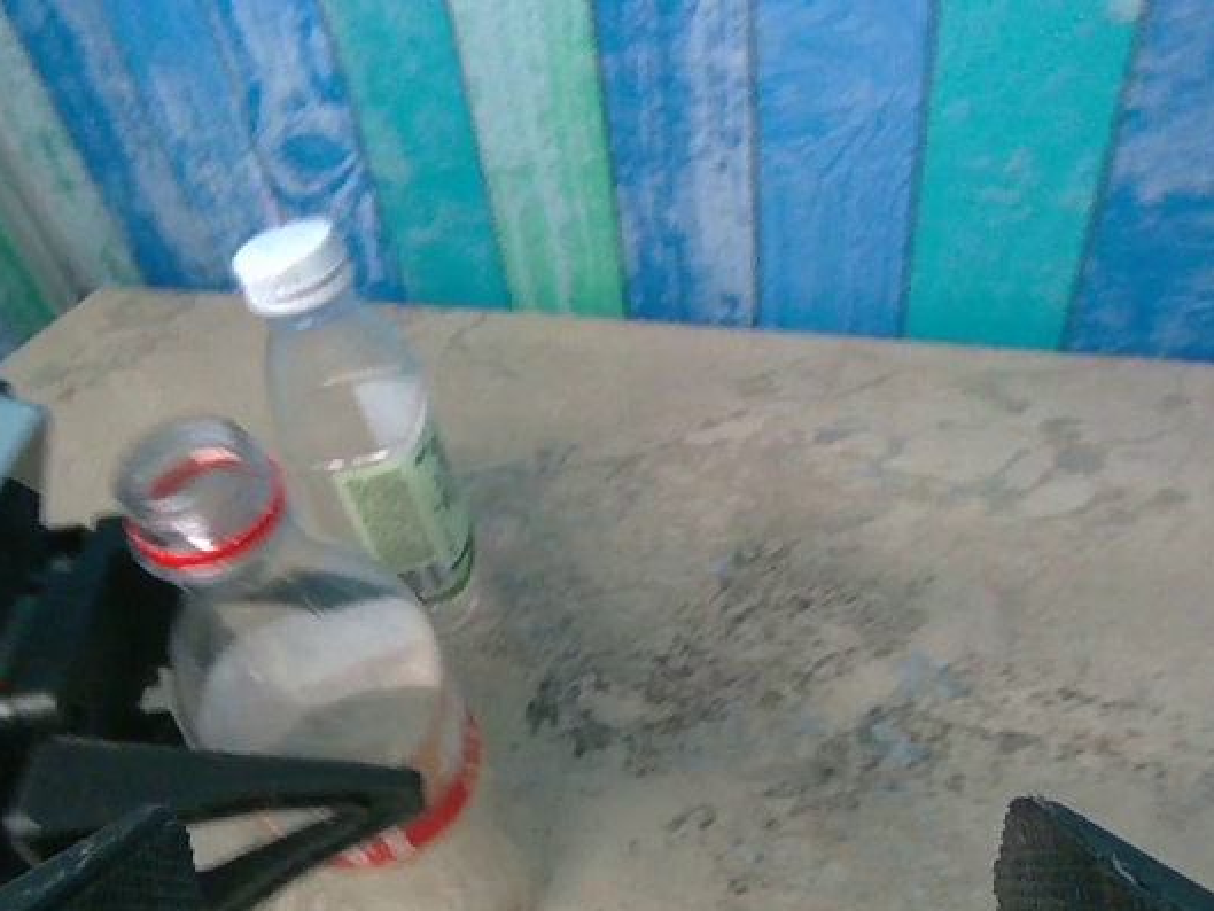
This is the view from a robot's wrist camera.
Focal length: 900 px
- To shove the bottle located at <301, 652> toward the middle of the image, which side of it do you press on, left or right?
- Left.
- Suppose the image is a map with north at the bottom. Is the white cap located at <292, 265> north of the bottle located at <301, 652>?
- No.
